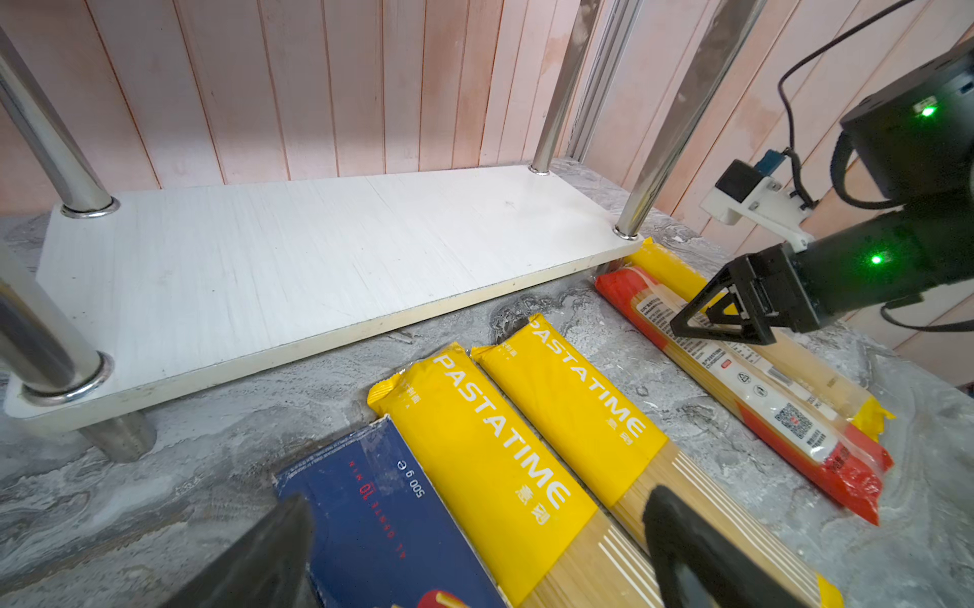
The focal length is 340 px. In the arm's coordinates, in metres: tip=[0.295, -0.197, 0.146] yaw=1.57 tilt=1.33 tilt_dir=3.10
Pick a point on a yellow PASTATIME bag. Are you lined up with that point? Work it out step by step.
Yellow PASTATIME bag: at (522, 509)
Where the gripper would land if it went straight down: (440, 598)
Gap right in the image ≈ 0.046 m
Gap up in the image ≈ 0.043 m
Image right, in the arm's axes = (cos(yaw), sin(yaw)) = (cos(1.57), sin(1.57)) = (0.001, 1.000)
Image up, in the arm's axes = (-sin(yaw), cos(yaw)) = (-1.000, 0.001)
Move = gap right · image right + gap up · image up = 0.046 · (0.001, 1.000) + 0.043 · (-1.000, 0.001) = (-0.043, 0.046) m
New position = tip + move = (0.295, -0.197) + (-0.043, 0.046) = (0.252, -0.151) m
Distance to move = √((-0.043)² + 0.046²) = 0.063 m
Lined up (within 0.02 m)? 0.063 ≥ 0.02, so no
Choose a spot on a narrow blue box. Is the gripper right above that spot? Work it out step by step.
Narrow blue box: at (393, 554)
Where the gripper would land if it went straight down: (440, 598)
Gap right in the image ≈ -0.024 m
Gap up in the image ≈ 0.016 m
Image right, in the arm's axes = (cos(yaw), sin(yaw)) = (cos(1.57), sin(1.57)) = (0.001, 1.000)
Image up, in the arm's axes = (-sin(yaw), cos(yaw)) = (-1.000, 0.001)
Move = gap right · image right + gap up · image up = -0.024 · (0.001, 1.000) + 0.016 · (-1.000, 0.001) = (-0.016, -0.024) m
New position = tip + move = (0.295, -0.197) + (-0.016, -0.024) = (0.279, -0.221) m
Distance to move = √((-0.016)² + (-0.024)²) = 0.029 m
Lined up (within 0.02 m)? 0.029 ≥ 0.02, so no
